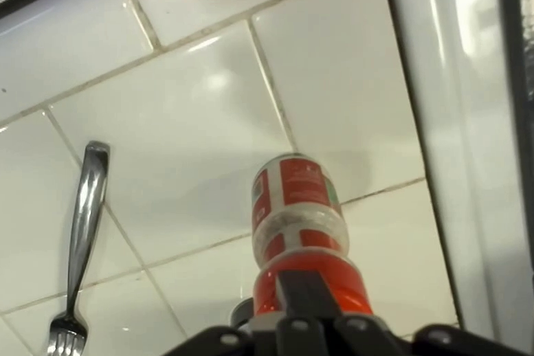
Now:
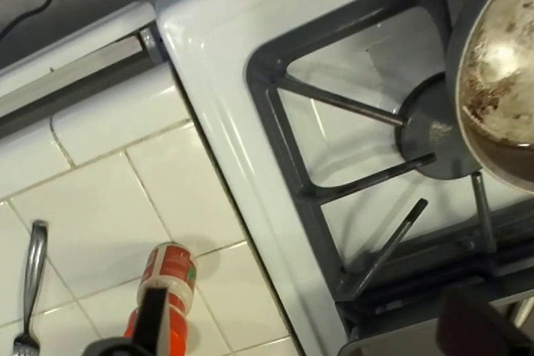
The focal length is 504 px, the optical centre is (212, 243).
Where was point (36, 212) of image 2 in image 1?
[92, 127]
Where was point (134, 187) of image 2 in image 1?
[256, 85]
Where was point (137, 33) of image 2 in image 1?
out of view
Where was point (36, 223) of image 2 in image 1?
[91, 146]
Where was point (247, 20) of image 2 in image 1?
out of view
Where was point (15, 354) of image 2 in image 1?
[52, 342]
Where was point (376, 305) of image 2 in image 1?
out of view
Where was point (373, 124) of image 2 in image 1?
out of view
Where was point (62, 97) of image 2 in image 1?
out of view
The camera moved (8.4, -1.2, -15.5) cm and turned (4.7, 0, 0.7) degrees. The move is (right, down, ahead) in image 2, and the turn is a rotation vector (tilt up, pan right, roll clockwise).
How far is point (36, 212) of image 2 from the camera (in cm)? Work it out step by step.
In image 1: (92, 127)
Lens distortion: small
Corrected for the turn = (92, 127) rotated by (-4.7, 0, -0.7) degrees = (93, 171)
Disparity in x = 93 - 36 = 57 px
Pixels from centre = 93 - 212 = -119 px
Depth = (focal length × move right - pixels from centre × move ahead) / disparity = (504 × 8.4 - (-119) × (-15.5)) / 57 = (4233.6 - 1844.5) / 57 = 2389.1 / 57 = 41.9 cm
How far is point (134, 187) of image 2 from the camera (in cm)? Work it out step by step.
In image 1: (256, 85)
Lens distortion: small
Corrected for the turn = (256, 85) rotated by (-4.7, 0, -0.7) degrees = (253, 129)
Disparity in x = 253 - 134 = 119 px
Pixels from centre = 253 - 212 = 41 px
Depth = (focal length × move right - pixels from centre × move ahead) / disparity = (504 × 8.4 - 41 × (-15.5)) / 119 = (4233.6 - (-635.5)) / 119 = 4869.1 / 119 = 40.9 cm
